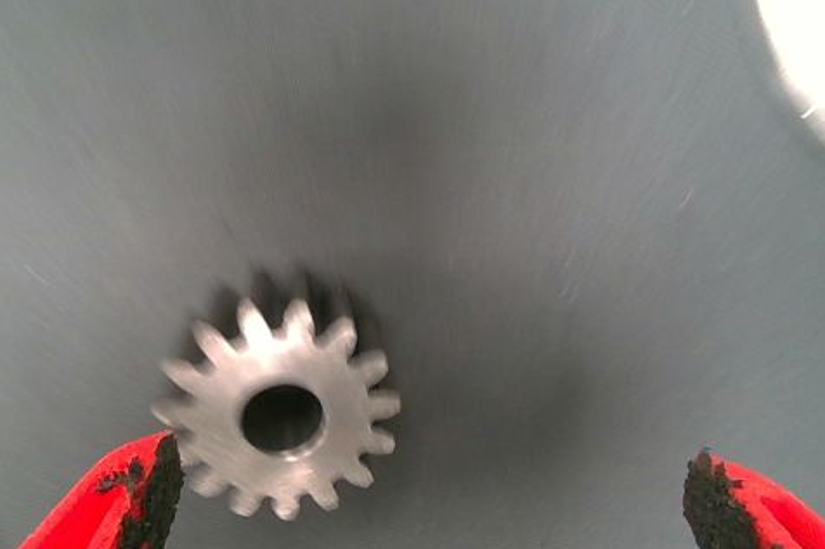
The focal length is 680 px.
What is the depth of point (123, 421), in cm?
14.4
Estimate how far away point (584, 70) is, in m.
0.131
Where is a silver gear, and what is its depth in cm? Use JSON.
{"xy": [266, 357], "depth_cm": 11.6}
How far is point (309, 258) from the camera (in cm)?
13.7
